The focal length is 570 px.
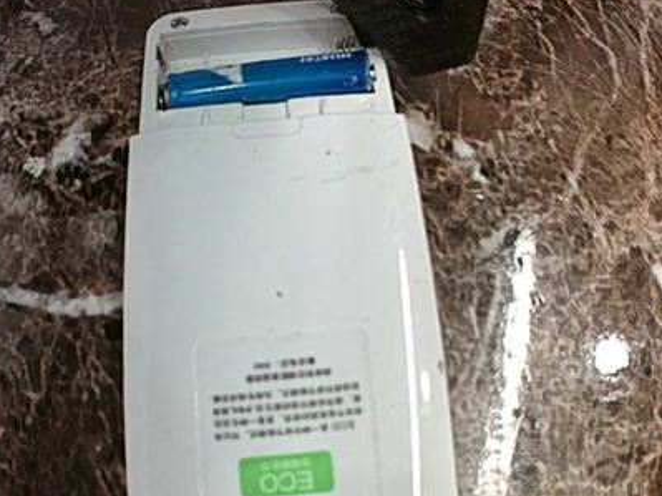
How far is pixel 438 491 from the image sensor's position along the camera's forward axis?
0.084 meters

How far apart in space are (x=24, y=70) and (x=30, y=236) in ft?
0.163

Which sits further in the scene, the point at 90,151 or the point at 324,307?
the point at 90,151

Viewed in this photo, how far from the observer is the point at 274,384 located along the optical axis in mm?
89

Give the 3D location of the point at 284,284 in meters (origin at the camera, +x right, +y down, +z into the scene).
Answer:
(-0.008, 0.006, 0.095)

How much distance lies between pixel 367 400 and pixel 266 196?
0.040m

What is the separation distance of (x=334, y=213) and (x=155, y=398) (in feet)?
0.145

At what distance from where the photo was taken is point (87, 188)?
119 mm

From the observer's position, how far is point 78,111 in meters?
0.126

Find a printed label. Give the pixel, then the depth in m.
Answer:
(284, 440), 0.086 m

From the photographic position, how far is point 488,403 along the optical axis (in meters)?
0.106

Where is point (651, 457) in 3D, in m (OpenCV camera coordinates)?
(0.069, 0.043, 0.103)

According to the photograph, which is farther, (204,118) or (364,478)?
(204,118)

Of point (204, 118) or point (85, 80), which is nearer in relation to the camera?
point (204, 118)

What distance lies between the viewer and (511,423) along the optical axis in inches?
4.14

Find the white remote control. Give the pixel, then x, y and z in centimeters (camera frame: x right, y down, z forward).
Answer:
[289, 374], at (-0.7, 2.0, 9.0)

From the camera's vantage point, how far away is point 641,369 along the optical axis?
0.110 meters

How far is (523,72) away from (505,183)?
0.110 ft

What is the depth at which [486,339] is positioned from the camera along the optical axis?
4.36 inches
